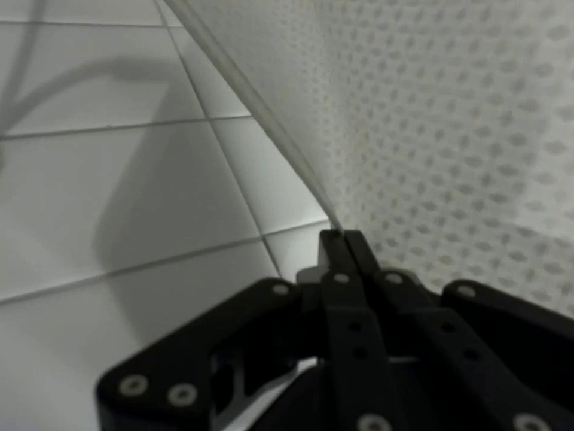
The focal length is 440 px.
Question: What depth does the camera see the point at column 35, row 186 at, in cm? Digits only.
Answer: 18.2

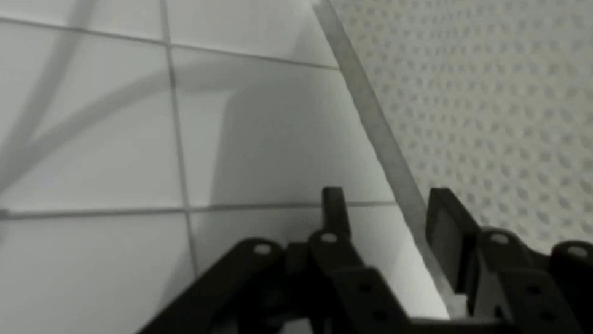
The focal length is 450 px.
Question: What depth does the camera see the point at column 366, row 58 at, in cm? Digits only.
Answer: 23.1

